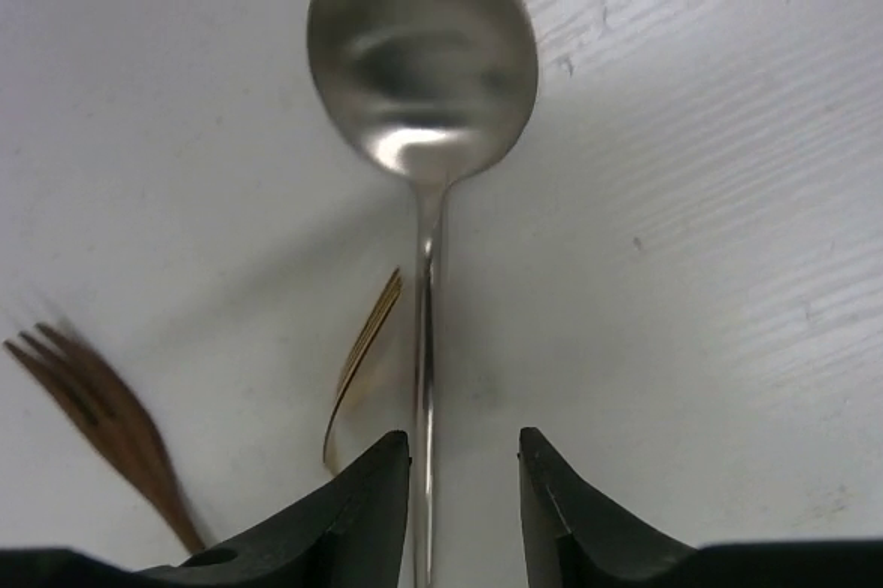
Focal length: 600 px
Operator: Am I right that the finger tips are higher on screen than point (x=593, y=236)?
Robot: no
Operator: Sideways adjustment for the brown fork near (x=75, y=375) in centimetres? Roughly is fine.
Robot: 12 left
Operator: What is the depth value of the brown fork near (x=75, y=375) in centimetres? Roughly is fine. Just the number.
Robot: 18
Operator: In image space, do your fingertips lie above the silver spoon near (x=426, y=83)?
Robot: no
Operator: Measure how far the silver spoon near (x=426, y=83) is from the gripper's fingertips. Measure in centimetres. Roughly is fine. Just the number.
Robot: 8
